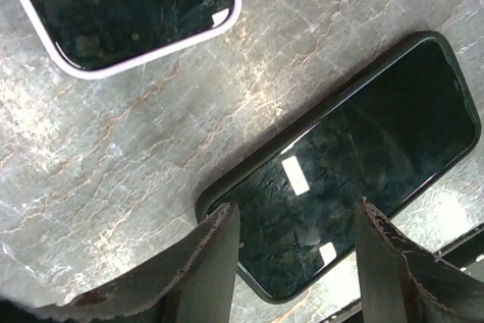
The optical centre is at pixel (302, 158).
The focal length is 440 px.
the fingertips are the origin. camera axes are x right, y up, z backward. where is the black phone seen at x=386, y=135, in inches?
[1.8, 1.2, -2.9]

